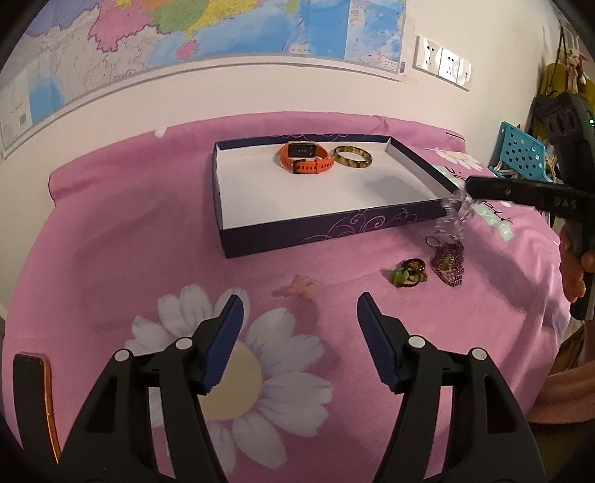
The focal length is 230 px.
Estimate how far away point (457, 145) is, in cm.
51.5
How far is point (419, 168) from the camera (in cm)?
31.3
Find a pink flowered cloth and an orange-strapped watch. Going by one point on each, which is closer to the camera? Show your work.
Pink flowered cloth: at (126, 263), depth ≈ 16.4 cm
Orange-strapped watch: at (321, 161), depth ≈ 27.5 cm
Comparison: 16.4 < 27.5
Closer to the camera: pink flowered cloth
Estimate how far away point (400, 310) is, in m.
0.158
